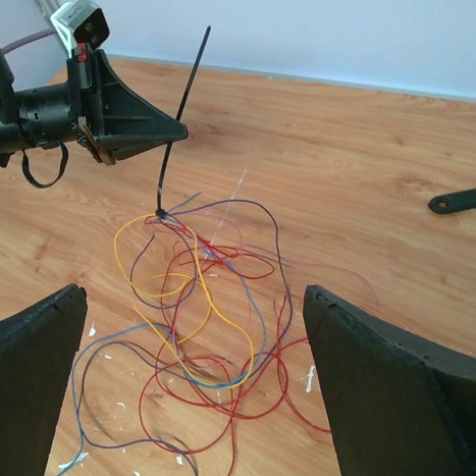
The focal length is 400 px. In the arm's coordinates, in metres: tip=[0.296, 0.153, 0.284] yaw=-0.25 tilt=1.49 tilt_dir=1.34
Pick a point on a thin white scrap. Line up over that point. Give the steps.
Thin white scrap: pixel (84, 454)
Going straight down, the gripper lands at: (270, 428)
Offset right in the image ≈ -0.189 m
Offset up in the image ≈ -0.014 m
Image right, in the arm's axes = (cos(yaw), sin(yaw)) = (cos(-0.25), sin(-0.25)) = (0.969, -0.247)
Image up, in the arm's axes = (-sin(yaw), cos(yaw)) = (0.247, 0.969)
Move = offset right · image right + offset up · image up = -0.189 · (0.969, -0.247) + (-0.014) · (0.247, 0.969) = (-0.187, 0.033) m
Target = tip + move = (0.296, 0.153) + (-0.187, 0.033) = (0.109, 0.186) m
Length of the move = √((-0.187)² + 0.033²) = 0.190 m
Lined up before the move (within 0.02 m)? 0.190 ≥ 0.02, so no
